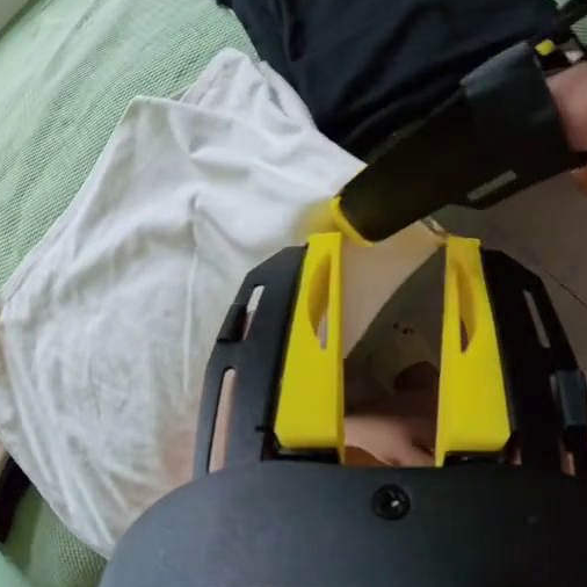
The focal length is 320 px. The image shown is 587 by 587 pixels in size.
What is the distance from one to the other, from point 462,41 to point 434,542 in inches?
11.77

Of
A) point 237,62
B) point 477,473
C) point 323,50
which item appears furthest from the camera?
point 237,62

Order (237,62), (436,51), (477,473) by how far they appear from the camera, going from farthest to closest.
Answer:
(237,62)
(436,51)
(477,473)

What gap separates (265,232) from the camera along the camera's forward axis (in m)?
0.261

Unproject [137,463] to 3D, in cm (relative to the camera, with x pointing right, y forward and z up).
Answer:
(-15.0, 27.2, -15.1)

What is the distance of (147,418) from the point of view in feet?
0.862

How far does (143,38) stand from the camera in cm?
38.0

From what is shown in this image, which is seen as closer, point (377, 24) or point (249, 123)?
point (377, 24)

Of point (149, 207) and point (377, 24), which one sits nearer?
point (377, 24)

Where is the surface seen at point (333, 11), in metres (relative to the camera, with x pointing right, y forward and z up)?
(0.016, 0.230, 0.254)

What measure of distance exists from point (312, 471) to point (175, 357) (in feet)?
0.764

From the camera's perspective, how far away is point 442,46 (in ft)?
0.622

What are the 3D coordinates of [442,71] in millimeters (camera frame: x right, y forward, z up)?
(103, 194, 170)

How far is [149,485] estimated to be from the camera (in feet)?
0.901

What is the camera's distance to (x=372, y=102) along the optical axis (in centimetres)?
21.6

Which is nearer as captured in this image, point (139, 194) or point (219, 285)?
point (219, 285)

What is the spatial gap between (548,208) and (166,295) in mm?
952

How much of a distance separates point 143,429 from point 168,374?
56 millimetres

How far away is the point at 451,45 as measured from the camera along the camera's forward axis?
187 mm

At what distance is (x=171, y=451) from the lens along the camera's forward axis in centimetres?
26.4

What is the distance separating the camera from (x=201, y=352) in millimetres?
265

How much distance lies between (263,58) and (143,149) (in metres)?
0.156

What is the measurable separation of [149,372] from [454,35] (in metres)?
0.371
